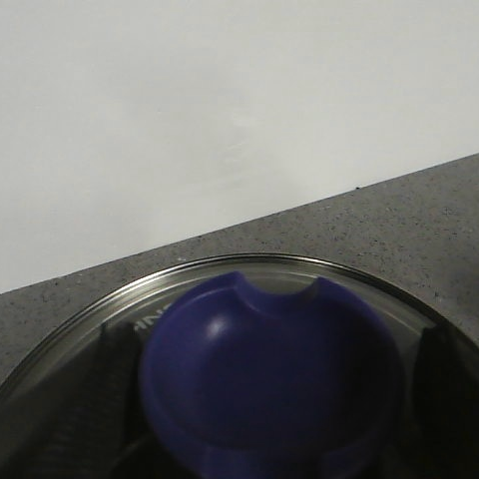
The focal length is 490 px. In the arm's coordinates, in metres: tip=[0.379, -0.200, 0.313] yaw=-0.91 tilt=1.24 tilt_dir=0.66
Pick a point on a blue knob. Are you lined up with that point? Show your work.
Blue knob: at (272, 379)
Going straight down, the gripper lands at: (280, 359)
Gap right in the image: about -0.002 m
Gap up in the image: about -0.010 m
Image right, in the arm's axes = (cos(yaw), sin(yaw)) = (cos(-0.91), sin(-0.91)) = (0.614, -0.790)
Image up, in the arm's axes = (-sin(yaw), cos(yaw)) = (0.790, 0.614)
Move = gap right * image right + gap up * image up = -0.002 * (0.614, -0.790) + (-0.010) * (0.790, 0.614) = (-0.009, -0.005) m
Target = tip + move = (0.379, -0.200) + (-0.009, -0.005) = (0.370, -0.205) m
Length of the move = sqrt((-0.009)^2 + (-0.005)^2) = 0.010 m
Lined up (within 0.02 m)? 0.010 < 0.02, so yes
